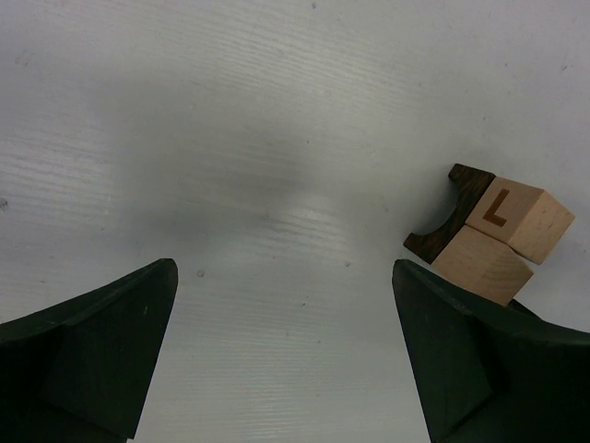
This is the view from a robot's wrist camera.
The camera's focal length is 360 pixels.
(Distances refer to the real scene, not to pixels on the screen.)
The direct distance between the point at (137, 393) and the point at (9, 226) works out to 103 millimetres.
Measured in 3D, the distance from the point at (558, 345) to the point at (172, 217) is 161 millimetres.
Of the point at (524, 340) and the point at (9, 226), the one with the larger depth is the point at (9, 226).
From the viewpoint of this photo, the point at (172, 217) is 177 millimetres away.
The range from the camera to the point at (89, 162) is 159 millimetres.
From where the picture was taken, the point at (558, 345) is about 57 millimetres away.
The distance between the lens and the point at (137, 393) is 115 millimetres.
